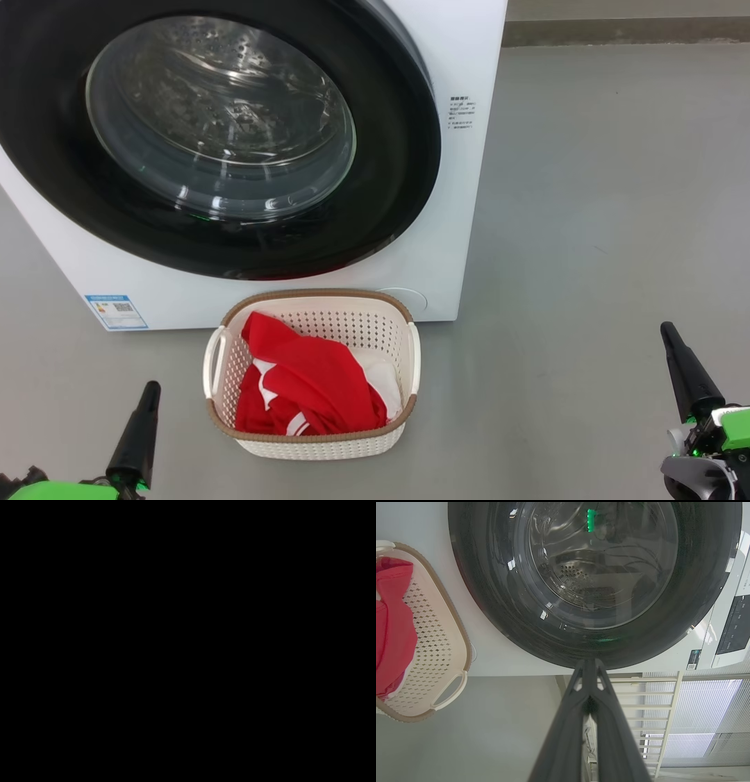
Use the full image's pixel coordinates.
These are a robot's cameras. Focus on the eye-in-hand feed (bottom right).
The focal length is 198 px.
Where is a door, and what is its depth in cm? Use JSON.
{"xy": [710, 564], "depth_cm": 32.0}
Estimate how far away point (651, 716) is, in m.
1.853
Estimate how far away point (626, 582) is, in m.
0.390
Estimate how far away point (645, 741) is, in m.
2.051
